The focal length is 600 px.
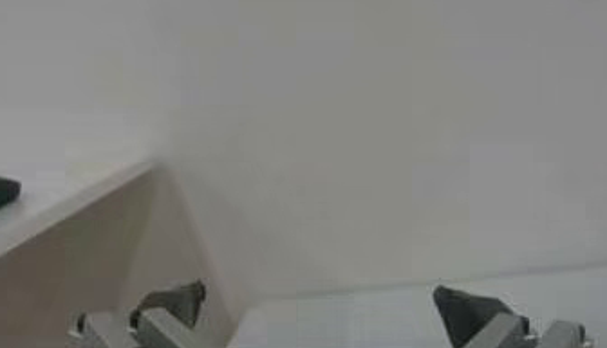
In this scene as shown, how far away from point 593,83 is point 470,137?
0.442 feet

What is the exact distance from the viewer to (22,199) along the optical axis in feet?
1.844

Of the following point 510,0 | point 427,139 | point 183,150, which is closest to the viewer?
point 510,0

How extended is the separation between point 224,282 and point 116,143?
0.215 metres

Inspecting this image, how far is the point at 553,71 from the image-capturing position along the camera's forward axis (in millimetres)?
613

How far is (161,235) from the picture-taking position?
738 millimetres

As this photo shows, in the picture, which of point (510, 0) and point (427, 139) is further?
point (427, 139)

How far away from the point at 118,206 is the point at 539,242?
19.59 inches

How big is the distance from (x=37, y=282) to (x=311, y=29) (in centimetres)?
49.3

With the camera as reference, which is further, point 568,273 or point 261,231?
point 261,231

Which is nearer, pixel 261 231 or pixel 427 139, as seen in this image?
pixel 427 139

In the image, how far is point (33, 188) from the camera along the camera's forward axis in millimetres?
600

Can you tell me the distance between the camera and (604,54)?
60.1 centimetres

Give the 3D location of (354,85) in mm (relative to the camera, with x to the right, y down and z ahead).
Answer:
(56, -97, 650)

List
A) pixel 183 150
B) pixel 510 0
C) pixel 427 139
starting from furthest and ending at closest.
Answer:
pixel 183 150, pixel 427 139, pixel 510 0

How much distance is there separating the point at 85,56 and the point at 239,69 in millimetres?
186

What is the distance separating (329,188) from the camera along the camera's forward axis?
0.686 m

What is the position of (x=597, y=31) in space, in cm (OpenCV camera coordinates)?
(29.7, -14.5, 59.6)

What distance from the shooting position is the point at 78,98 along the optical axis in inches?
27.78

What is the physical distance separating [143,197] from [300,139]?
211mm

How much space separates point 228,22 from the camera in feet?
2.140

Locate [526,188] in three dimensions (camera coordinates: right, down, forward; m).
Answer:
(0.243, 0.015, 0.650)

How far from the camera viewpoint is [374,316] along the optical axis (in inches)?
25.36
